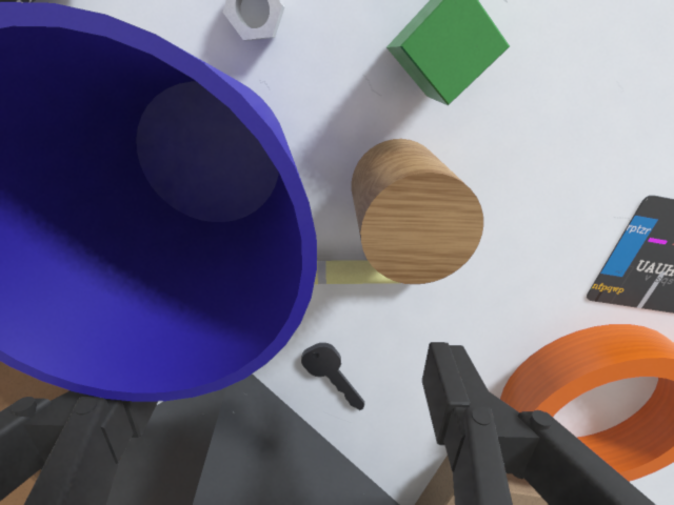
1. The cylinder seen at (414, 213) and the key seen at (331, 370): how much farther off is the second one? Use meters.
0.086 m
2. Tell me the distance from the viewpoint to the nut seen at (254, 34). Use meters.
0.120 m
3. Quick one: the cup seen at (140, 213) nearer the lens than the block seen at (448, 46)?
no
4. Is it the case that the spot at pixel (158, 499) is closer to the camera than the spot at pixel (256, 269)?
no
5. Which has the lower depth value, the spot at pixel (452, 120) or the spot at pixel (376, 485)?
the spot at pixel (452, 120)
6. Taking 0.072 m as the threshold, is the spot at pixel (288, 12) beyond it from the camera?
yes
